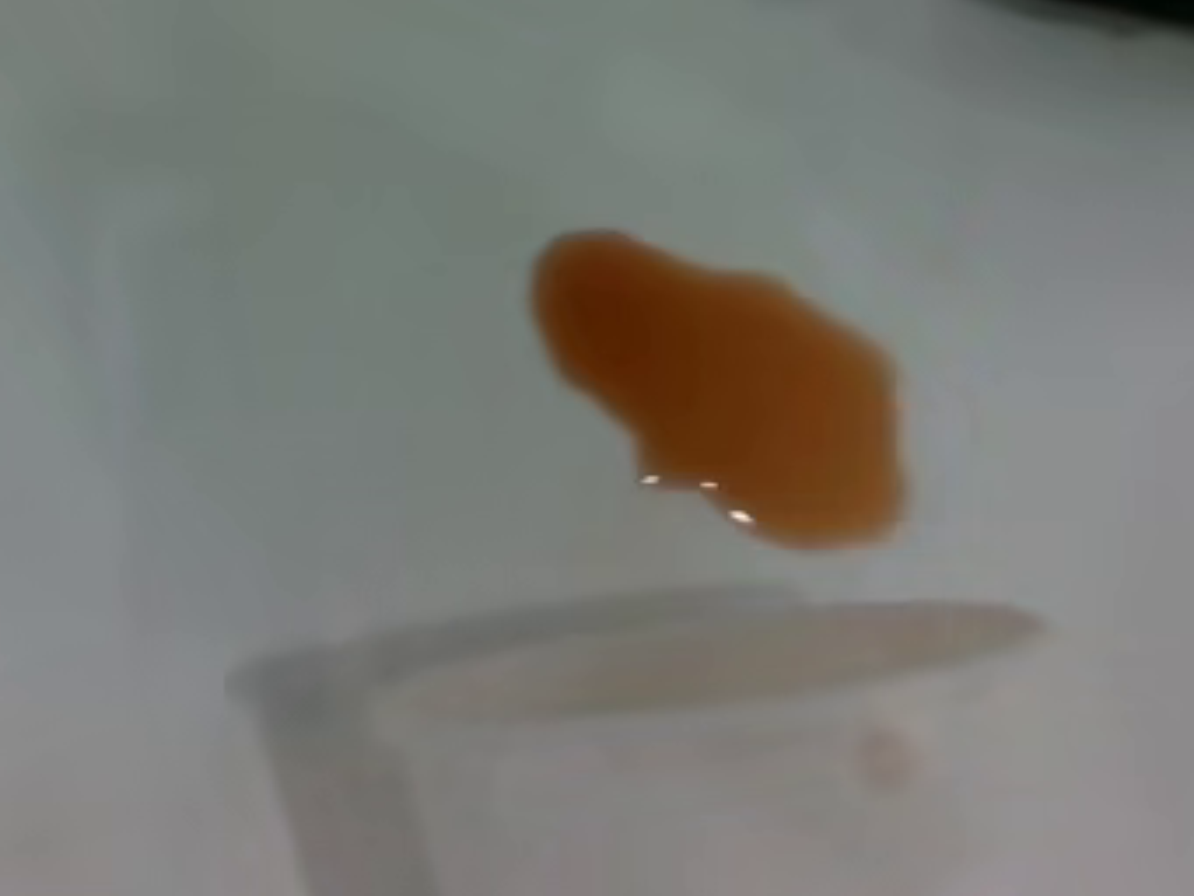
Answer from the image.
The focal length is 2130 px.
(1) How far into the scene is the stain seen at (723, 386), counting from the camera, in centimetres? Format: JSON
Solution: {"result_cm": 28}
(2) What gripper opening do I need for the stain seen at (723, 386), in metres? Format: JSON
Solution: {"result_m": 0.03}
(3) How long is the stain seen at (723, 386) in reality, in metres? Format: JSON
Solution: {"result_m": 0.06}
